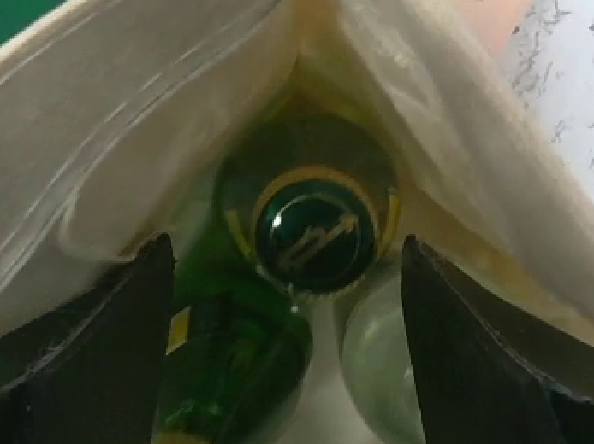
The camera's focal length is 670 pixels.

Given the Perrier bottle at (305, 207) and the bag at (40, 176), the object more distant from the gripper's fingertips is the bag.
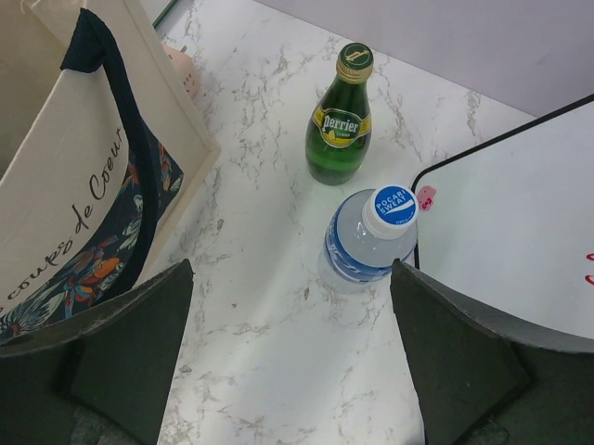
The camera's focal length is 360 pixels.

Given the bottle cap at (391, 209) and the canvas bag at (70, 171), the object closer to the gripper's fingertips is the bottle cap.
